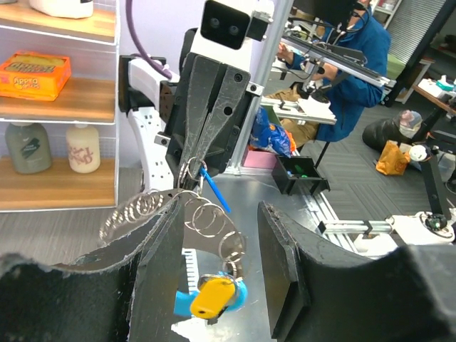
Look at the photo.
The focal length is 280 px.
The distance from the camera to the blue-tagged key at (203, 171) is 214 millimeters.
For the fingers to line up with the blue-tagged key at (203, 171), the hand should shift 15 millimeters to the left.
